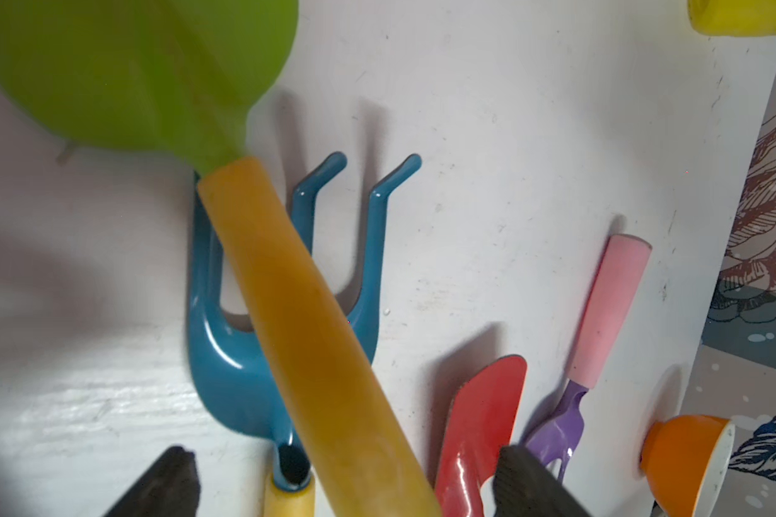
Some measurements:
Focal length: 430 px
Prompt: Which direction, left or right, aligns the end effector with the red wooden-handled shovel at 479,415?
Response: Right

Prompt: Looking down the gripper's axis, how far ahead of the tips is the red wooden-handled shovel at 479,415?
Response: 93 millimetres

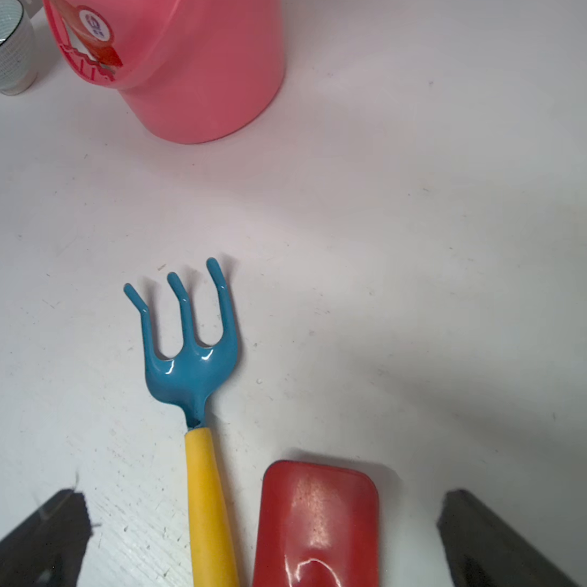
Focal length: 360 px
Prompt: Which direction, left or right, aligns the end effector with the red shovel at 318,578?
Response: Right

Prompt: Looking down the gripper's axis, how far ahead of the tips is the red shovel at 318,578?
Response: 51 millimetres

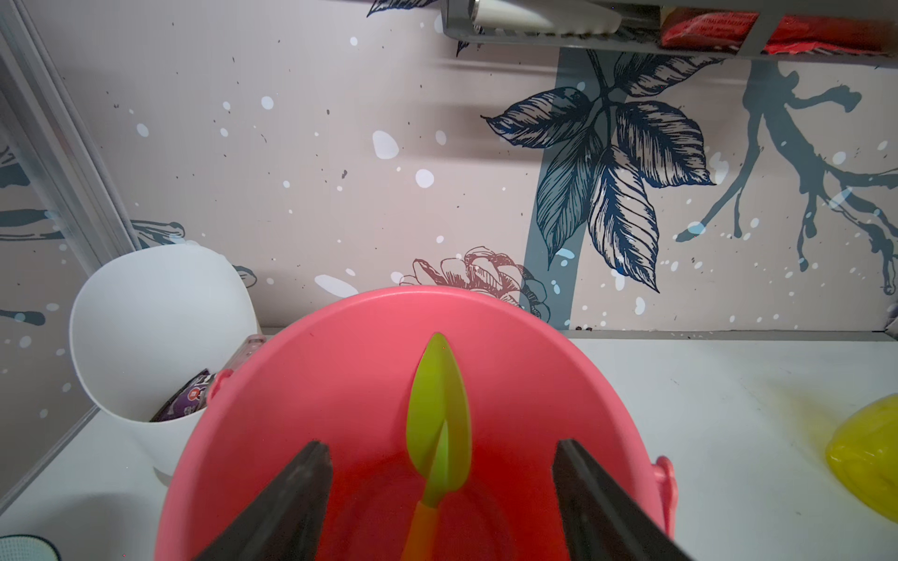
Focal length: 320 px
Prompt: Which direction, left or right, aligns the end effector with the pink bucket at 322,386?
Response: Left

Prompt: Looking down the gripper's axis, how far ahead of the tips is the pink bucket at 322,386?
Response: 99 millimetres

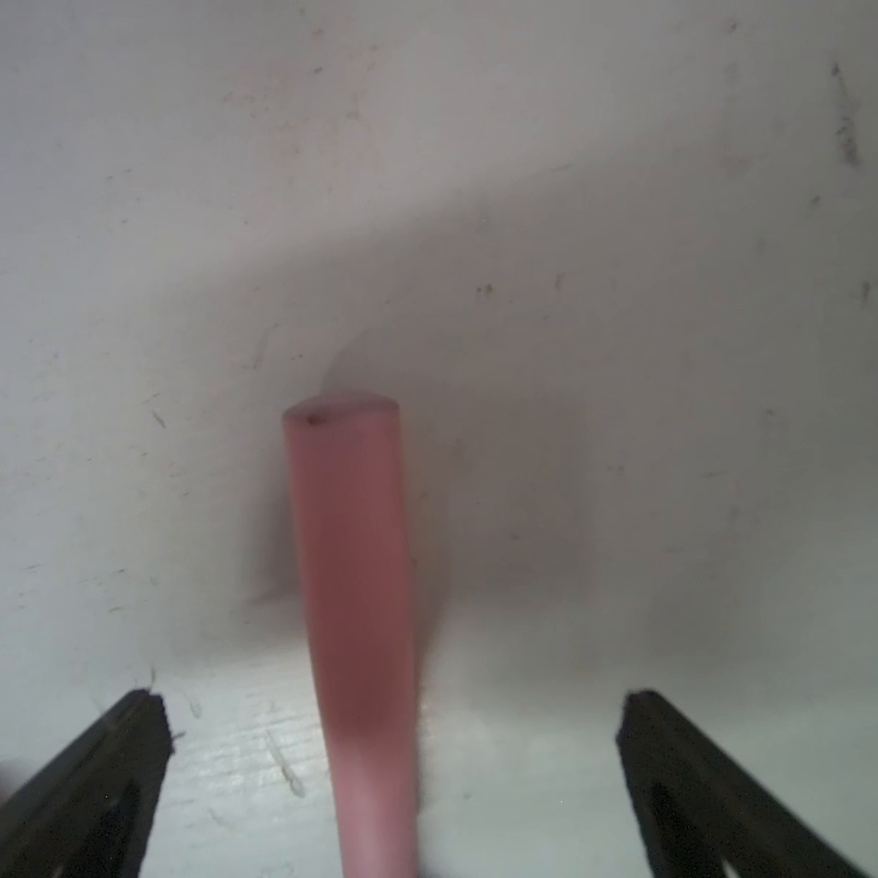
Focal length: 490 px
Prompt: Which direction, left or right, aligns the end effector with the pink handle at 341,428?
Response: Left

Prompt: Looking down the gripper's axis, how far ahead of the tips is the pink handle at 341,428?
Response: 24 millimetres

